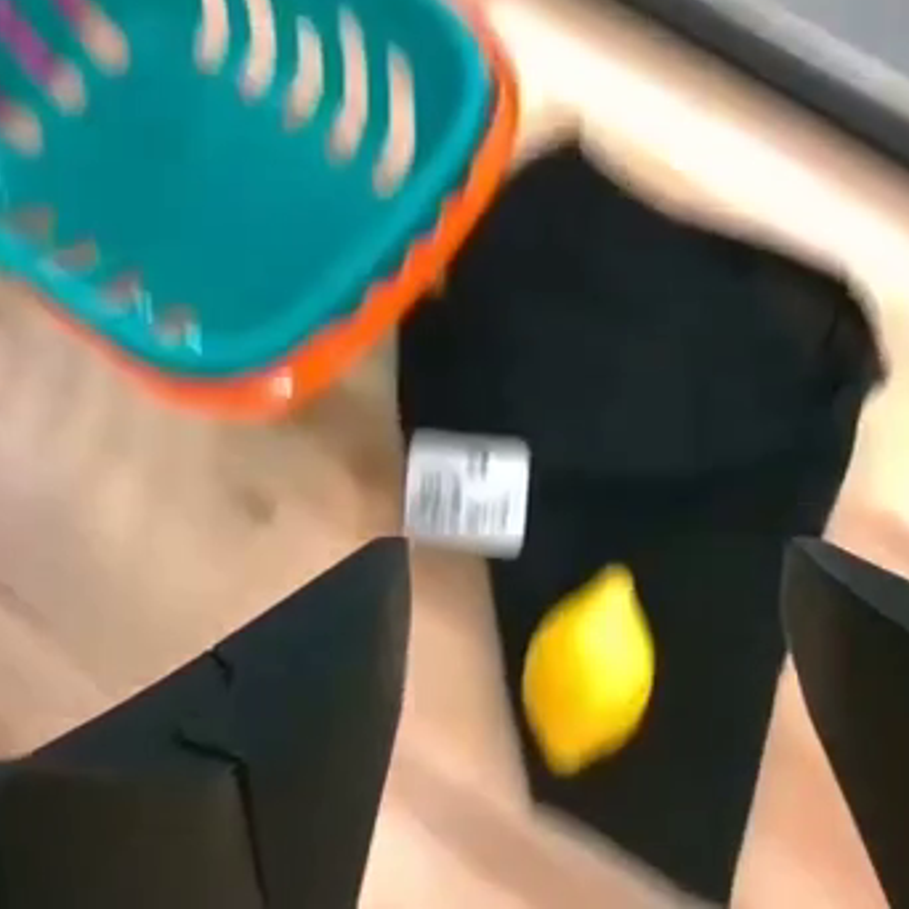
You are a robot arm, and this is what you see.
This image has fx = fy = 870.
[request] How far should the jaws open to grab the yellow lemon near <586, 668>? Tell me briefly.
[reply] A grasp on the yellow lemon near <586, 668> requires a jaw opening of about 1.8 inches.
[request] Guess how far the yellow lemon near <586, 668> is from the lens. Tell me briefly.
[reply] The camera sees the yellow lemon near <586, 668> at a depth of 12.0 inches.
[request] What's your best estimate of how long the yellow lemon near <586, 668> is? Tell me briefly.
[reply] The actual length of the yellow lemon near <586, 668> is close to 2.6 inches.
